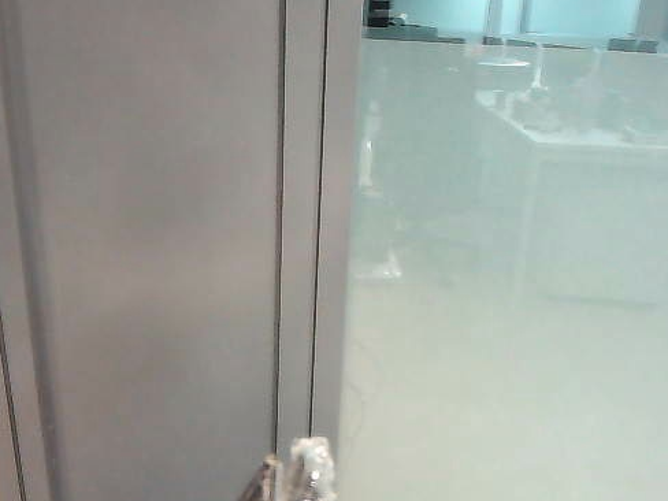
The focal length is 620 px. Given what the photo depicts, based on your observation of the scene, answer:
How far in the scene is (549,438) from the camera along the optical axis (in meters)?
0.533

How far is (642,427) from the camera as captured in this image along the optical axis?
0.524m

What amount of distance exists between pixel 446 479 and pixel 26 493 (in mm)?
369

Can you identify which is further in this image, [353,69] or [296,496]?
[353,69]

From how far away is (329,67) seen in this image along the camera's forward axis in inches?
16.87

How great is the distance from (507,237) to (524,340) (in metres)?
0.088

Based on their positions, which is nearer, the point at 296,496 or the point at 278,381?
the point at 296,496

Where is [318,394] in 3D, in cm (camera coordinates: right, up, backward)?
(-1.3, -11.6, -50.6)

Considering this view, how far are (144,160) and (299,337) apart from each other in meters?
0.180

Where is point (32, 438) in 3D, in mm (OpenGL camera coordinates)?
(-256, -159, -543)

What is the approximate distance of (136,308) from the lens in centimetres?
50.7

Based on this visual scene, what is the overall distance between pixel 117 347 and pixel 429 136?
30.4 cm

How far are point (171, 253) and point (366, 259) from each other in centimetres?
15.3

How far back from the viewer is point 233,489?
554 millimetres

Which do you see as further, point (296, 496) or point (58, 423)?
point (58, 423)

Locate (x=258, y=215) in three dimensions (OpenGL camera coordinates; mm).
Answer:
(-58, 27, -475)

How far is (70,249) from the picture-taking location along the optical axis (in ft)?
1.621

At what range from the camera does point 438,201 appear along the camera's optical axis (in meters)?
0.485

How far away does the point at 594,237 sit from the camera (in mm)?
488

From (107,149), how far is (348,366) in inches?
10.08

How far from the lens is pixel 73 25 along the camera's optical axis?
44.1 centimetres
